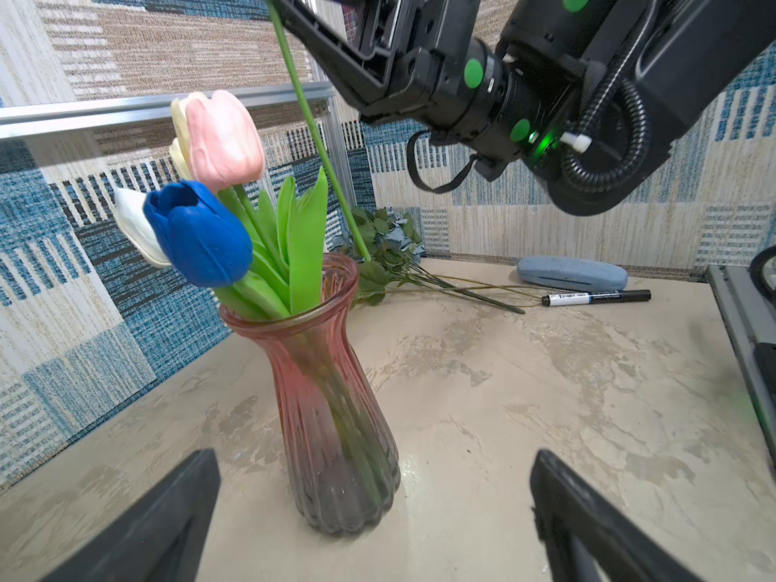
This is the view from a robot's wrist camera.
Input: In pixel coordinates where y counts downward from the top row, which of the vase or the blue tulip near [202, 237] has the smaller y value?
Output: the blue tulip
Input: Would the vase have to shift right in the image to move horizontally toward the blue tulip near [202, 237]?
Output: no
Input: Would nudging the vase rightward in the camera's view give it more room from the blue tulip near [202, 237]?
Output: yes
